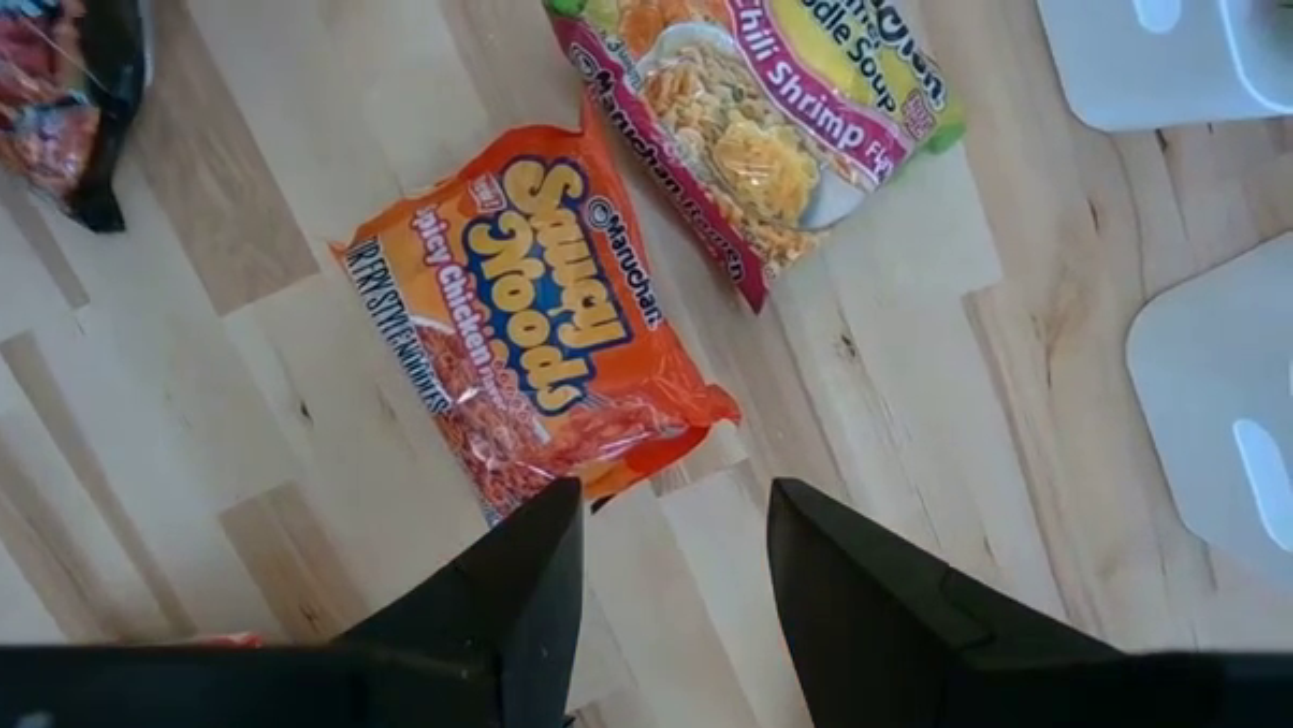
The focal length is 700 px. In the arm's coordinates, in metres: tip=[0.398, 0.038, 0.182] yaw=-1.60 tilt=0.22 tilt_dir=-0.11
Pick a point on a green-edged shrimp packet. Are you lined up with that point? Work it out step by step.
Green-edged shrimp packet: at (765, 108)
Where the gripper would land: (641, 390)
Gap right in the image ≈ 0.042 m
Gap up in the image ≈ 0.097 m
Image right, in the arm's axes = (cos(yaw), sin(yaw)) = (cos(-1.60), sin(-1.60)) = (-0.029, -1.000)
Image up, in the arm's axes = (-sin(yaw), cos(yaw)) = (1.000, -0.029)
Move = gap right × image right + gap up × image up = 0.042 × (-0.029, -1.000) + 0.097 × (1.000, -0.029) = (0.096, -0.045) m
Goal = tip + move = (0.398, 0.038) + (0.096, -0.045) = (0.494, -0.007) m
Distance to move = √(0.096² + (-0.045)²) = 0.106 m
Lined up (within 0.02 m)? 0.106 ≥ 0.02, so no
